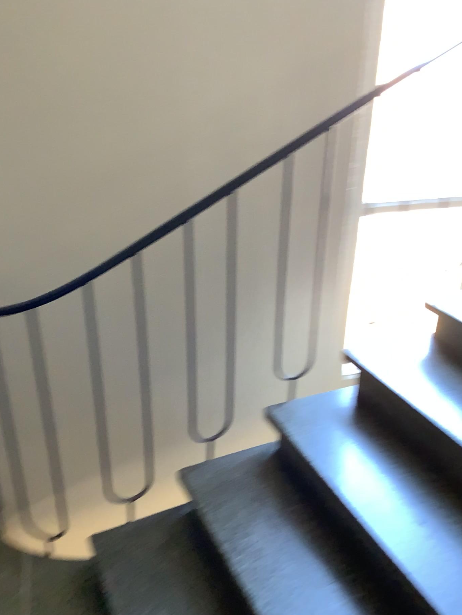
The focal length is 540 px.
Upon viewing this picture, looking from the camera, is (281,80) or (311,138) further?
(281,80)

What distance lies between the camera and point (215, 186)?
1.84 meters

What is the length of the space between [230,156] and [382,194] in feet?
2.78

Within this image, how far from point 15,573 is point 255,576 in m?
0.93

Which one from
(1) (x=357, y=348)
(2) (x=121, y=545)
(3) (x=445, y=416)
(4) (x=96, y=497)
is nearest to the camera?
(3) (x=445, y=416)

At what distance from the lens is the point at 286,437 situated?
1.76 metres

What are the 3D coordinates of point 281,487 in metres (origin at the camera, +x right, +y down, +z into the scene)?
(0.16, 0.58, 1.75)

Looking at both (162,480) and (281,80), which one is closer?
(281,80)

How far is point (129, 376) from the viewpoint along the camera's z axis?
204cm

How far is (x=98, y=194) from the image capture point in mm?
1748

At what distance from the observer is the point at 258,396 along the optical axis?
7.56ft

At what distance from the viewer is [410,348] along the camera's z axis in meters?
1.96

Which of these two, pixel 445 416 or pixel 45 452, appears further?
pixel 45 452

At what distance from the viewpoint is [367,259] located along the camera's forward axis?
1986 mm

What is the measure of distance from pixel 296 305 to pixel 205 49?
1011 millimetres

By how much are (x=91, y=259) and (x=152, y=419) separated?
2.37ft

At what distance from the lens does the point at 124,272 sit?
73.9 inches

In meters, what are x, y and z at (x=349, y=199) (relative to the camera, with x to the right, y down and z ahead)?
(0.50, -0.46, 2.28)

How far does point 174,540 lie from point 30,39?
1.58 m

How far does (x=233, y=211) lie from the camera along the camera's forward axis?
1670 millimetres

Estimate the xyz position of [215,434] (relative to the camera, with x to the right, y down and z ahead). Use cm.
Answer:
(-7, 54, 231)

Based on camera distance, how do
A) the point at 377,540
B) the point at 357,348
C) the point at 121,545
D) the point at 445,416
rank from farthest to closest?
the point at 357,348, the point at 121,545, the point at 445,416, the point at 377,540

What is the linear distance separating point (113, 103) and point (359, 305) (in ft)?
3.73
